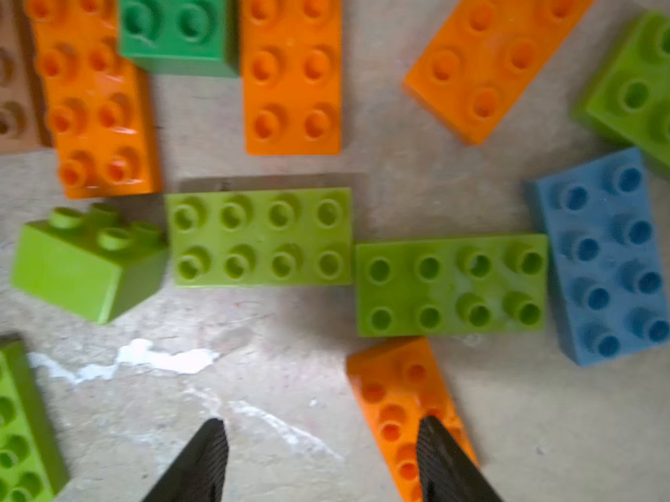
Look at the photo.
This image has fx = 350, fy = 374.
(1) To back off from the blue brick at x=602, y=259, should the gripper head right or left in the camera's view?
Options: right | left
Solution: left
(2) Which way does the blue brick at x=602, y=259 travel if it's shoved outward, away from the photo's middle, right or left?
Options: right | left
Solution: right
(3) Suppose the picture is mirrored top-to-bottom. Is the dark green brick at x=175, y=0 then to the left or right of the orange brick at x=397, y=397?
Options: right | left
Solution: left
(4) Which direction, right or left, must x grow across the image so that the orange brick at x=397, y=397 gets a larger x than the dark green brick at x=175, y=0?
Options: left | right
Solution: right
